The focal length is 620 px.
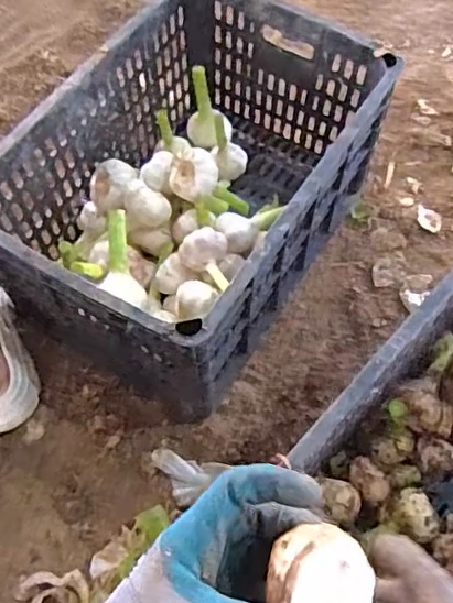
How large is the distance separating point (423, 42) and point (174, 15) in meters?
0.51

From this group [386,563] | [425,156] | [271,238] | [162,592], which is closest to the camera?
[162,592]

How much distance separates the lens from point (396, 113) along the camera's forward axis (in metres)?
0.98

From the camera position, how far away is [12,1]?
109.5 cm

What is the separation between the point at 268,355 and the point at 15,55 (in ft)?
2.19

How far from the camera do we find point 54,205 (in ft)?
2.48

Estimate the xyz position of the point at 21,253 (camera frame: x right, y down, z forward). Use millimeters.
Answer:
(-193, -44, 593)

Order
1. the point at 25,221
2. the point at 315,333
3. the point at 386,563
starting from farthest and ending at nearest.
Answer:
the point at 315,333 → the point at 25,221 → the point at 386,563

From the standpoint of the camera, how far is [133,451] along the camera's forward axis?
0.71 meters

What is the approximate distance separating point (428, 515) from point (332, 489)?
0.324 ft

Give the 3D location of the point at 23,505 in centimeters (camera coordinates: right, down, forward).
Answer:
(-22.7, 23.0, 69.2)

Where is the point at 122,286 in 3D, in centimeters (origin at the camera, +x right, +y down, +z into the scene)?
(-11.4, -1.6, 69.0)

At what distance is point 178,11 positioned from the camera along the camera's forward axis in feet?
2.60

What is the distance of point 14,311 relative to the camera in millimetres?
779

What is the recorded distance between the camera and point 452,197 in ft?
3.00

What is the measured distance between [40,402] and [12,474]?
0.09 m

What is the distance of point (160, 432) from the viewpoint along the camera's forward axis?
730 millimetres

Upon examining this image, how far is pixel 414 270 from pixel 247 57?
36.5 centimetres

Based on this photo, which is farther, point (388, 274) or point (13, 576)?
point (388, 274)

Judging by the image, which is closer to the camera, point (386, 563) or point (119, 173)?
point (386, 563)

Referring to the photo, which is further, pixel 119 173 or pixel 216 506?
pixel 119 173

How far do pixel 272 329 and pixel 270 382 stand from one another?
0.219 ft

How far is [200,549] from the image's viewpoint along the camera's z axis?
12.67 inches
